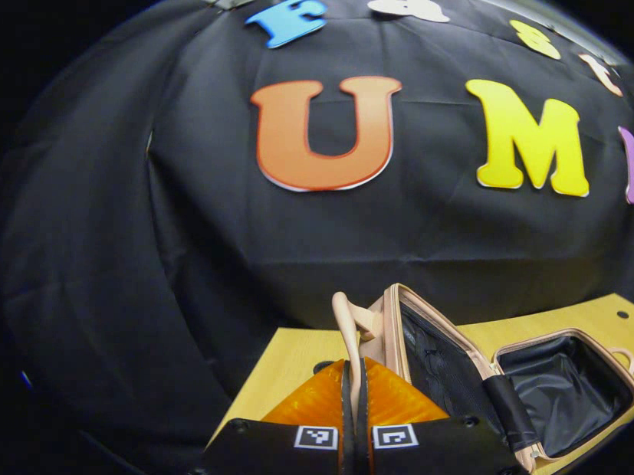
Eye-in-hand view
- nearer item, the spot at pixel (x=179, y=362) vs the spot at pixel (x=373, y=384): the spot at pixel (x=373, y=384)
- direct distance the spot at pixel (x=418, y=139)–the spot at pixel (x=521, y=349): 18.5 inches
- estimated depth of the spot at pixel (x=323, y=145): 17.4 inches
